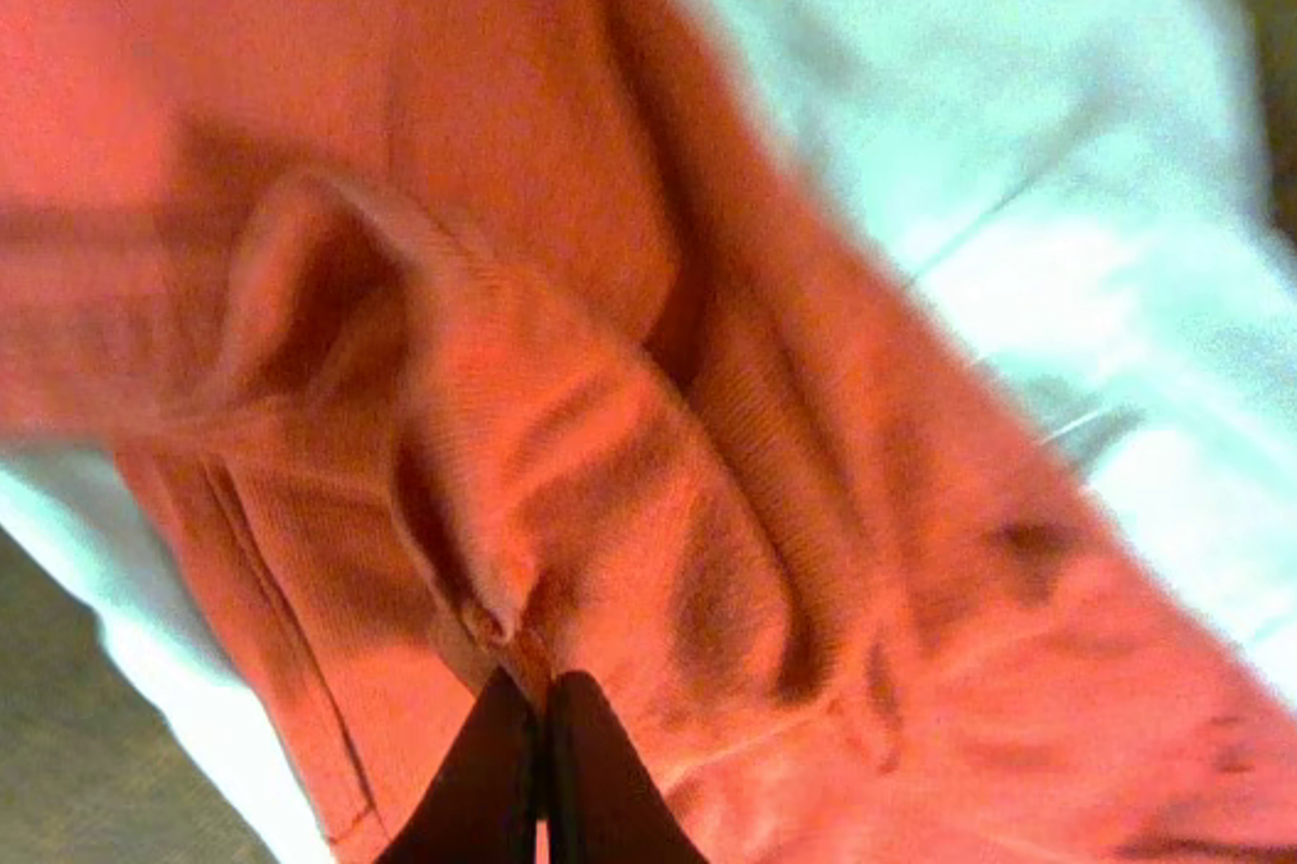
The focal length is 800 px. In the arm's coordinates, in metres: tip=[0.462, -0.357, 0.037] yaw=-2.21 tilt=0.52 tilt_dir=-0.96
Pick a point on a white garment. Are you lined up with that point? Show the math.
White garment: at (1091, 249)
Going straight down, the gripper lands at: (512, 666)
Offset right in the picture ~ 0.099 m
Offset up in the picture ~ 0.066 m
Picture right, in the arm's axes = (cos(yaw), sin(yaw)) = (cos(-2.21), sin(-2.21)) = (-0.597, -0.803)
Picture up, in the arm's axes = (-sin(yaw), cos(yaw)) = (0.803, -0.597)
Move = offset right * picture right + offset up * picture up = 0.099 * (-0.597, -0.803) + 0.066 * (0.803, -0.597) = (-0.006, -0.119) m
Goal = tip + move = (0.462, -0.357) + (-0.006, -0.119) = (0.456, -0.476) m
Length of the move = sqrt((-0.006)**2 + (-0.119)**2) = 0.119 m
Lined up (within 0.02 m)? 0.119 >= 0.02, so no
